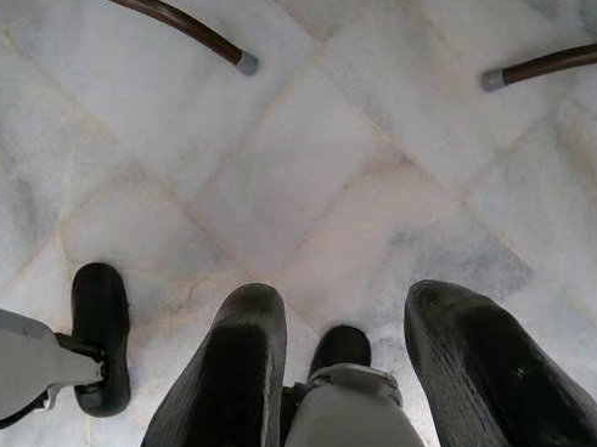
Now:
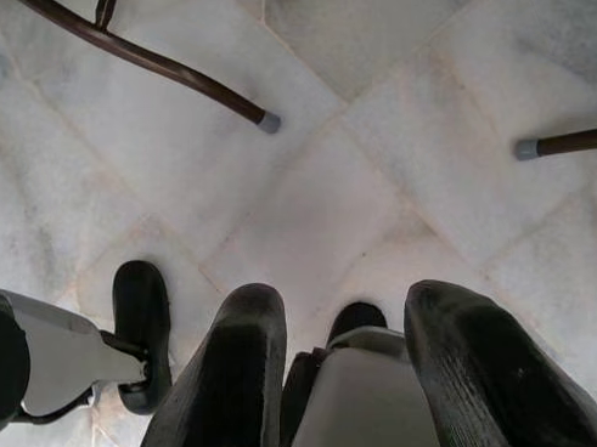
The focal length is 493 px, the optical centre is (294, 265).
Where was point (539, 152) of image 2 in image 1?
[505, 81]
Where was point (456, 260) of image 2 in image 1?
[433, 187]
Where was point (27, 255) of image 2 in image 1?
[7, 206]
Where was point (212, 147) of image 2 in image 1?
[190, 90]
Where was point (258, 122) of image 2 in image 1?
[236, 62]
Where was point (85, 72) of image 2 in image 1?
[57, 21]
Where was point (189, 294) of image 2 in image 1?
[175, 235]
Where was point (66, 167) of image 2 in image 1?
[43, 116]
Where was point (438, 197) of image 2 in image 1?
[413, 129]
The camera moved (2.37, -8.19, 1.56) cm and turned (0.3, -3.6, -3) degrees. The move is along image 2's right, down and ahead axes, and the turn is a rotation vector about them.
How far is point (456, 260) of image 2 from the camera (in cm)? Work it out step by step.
Same point in image 1: (433, 187)
Lens distortion: small
Corrected for the turn = (433, 187) rotated by (-0.3, 3.6, 3) degrees = (471, 196)
Shift in y = 196 - 260 = -64 px
Pixels from centre = 196 - 265 = -69 px
Depth = (focal length * move down - pixels from centre * move ahead) / shift = (493 * (-8.19) - (-69) * 1.56) / (-64) = (-4037.67 - (-107.64)) / (-64) = -3930.03 / (-64) = 61.4 cm
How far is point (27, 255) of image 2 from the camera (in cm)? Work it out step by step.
Same point in image 1: (7, 206)
Lens distortion: small
Corrected for the turn = (7, 206) rotated by (-0.3, 3.6, 3) degrees = (50, 197)
Shift in y = 197 - 255 = -58 px
Pixels from centre = 197 - 265 = -68 px
Depth = (focal length * move down - pixels from centre * move ahead) / shift = (493 * (-8.19) - (-68) * 1.56) / (-58) = (-4037.67 - (-106.08)) / (-58) = -3931.59 / (-58) = 67.8 cm
